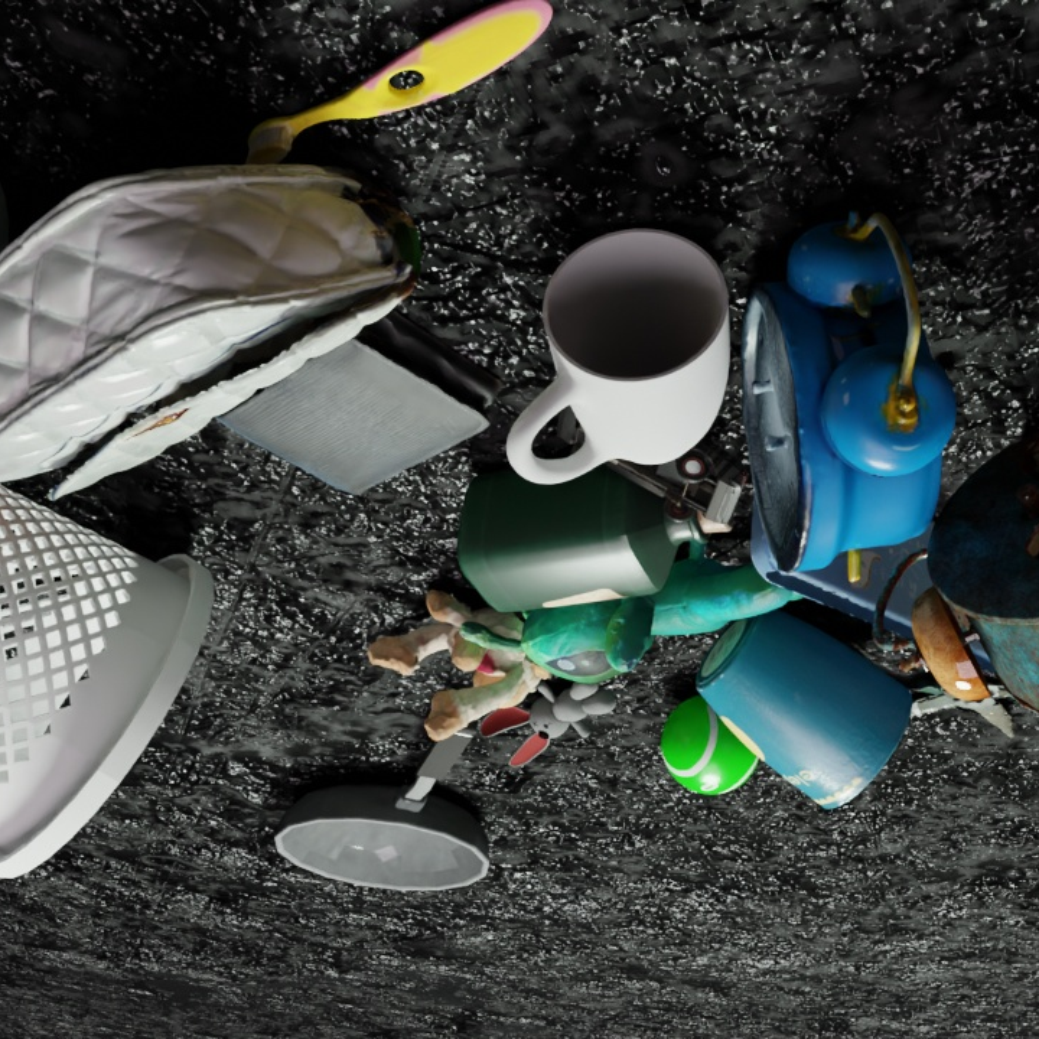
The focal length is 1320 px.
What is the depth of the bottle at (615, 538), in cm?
65.8
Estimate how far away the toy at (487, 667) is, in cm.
80.0
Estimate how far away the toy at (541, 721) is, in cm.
89.4
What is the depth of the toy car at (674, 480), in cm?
61.0
